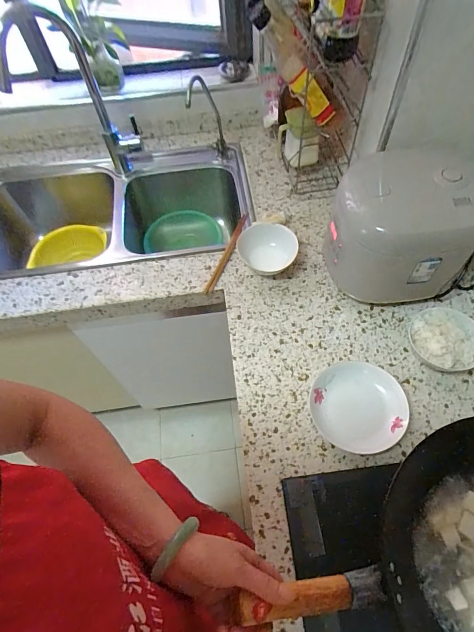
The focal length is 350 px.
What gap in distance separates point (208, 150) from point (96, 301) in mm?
539

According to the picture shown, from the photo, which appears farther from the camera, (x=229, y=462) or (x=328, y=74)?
(x=229, y=462)

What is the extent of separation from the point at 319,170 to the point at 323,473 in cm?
73.2

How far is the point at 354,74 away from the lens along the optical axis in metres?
0.761

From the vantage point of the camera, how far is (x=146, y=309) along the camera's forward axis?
0.813m

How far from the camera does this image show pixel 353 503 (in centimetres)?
51.1

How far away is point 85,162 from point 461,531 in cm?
118.4

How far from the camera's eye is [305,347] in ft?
2.291

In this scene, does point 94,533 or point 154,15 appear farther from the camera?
point 154,15

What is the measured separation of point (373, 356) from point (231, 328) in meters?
0.292

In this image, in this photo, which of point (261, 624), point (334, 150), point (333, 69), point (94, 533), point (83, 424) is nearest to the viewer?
point (94, 533)

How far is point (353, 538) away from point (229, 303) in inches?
19.68

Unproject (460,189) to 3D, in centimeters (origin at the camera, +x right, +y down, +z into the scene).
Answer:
(37.8, -20.5, 60.6)

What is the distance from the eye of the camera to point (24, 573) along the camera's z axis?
0.193 metres

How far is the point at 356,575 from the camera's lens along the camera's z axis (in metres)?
0.345

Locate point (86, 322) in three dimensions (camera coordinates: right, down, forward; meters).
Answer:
(-0.346, 0.027, 0.834)

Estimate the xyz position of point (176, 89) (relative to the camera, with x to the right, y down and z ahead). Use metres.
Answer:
(-0.155, -0.581, 1.035)

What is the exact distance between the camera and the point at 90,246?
109.4 cm

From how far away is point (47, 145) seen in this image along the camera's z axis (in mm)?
1085

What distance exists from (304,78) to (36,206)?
860mm

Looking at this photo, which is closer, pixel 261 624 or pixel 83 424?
pixel 261 624

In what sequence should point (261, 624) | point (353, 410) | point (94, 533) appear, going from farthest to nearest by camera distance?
point (353, 410)
point (261, 624)
point (94, 533)

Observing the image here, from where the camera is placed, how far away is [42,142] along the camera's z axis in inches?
42.34
